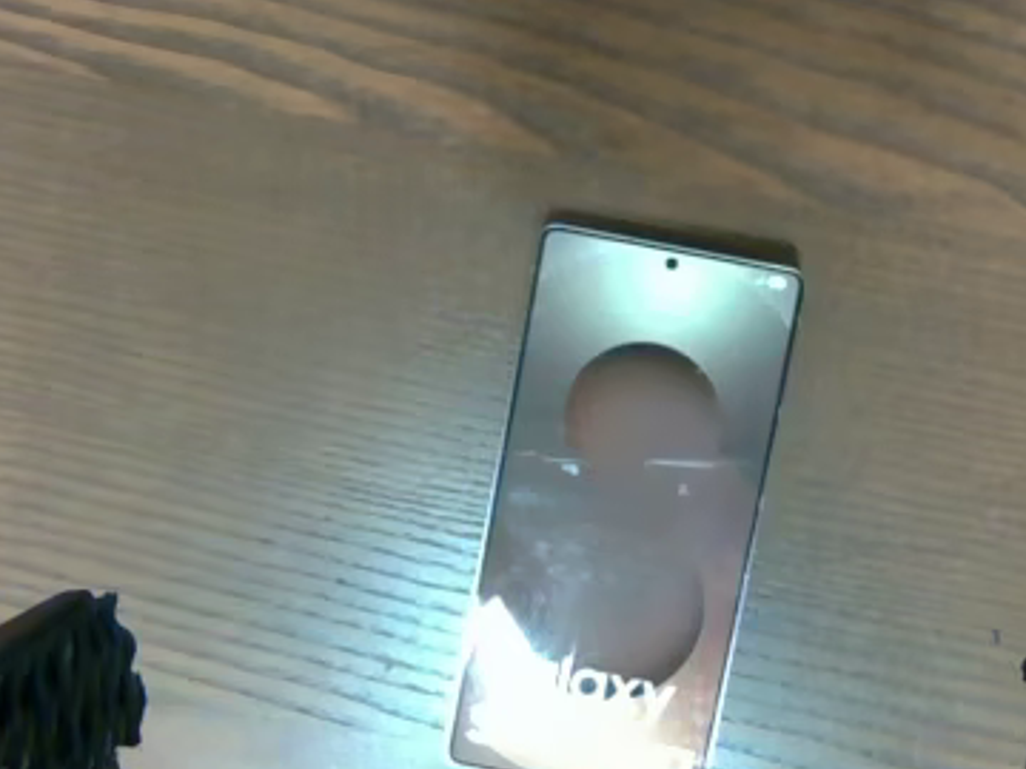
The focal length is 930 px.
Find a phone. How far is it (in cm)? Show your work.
Location: (659, 334)
Endpoints: (494, 486), (751, 536)
Size in pixels = √((751 − 494)² + (536 − 486)²) = 262 px
Physical size ≈ 7.6 cm
Distance from the camera = focal length × physical size / size in pixels = 930 × 7.6 / 262 = 27.0 cm
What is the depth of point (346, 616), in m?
0.278
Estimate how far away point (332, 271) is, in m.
0.273
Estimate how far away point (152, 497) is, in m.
0.275
